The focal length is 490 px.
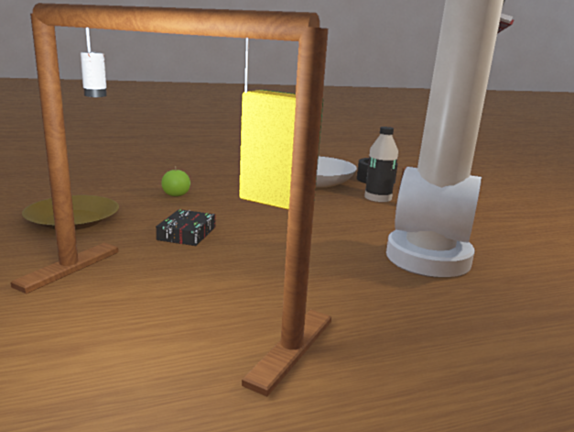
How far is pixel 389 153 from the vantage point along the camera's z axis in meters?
1.06

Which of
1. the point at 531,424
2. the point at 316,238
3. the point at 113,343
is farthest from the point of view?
the point at 316,238

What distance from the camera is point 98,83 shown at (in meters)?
0.58

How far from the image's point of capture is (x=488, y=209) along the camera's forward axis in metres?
1.09

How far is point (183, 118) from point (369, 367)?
64.32 inches

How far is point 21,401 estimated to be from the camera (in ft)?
1.51

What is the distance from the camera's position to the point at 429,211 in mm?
737

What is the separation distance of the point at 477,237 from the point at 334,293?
384 millimetres

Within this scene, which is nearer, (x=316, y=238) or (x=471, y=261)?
(x=471, y=261)

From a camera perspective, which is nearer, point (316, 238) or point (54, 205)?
point (54, 205)

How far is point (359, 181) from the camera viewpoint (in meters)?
1.25

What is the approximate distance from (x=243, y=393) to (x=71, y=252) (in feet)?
1.17

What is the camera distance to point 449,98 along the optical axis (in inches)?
28.03

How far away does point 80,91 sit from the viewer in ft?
8.58

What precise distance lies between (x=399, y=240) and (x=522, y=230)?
0.34 m

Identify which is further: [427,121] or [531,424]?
[427,121]

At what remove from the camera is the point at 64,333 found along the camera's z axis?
1.851 ft

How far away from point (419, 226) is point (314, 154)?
349mm

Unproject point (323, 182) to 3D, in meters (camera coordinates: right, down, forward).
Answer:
(0.085, -0.078, 1.126)

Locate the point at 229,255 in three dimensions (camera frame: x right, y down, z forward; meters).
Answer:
(-0.093, 0.064, 0.788)

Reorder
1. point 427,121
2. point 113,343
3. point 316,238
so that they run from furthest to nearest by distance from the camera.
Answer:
point 316,238, point 427,121, point 113,343

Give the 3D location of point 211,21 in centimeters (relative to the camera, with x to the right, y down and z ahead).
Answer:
(-7.2, -18.7, 47.0)

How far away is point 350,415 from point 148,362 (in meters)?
0.22
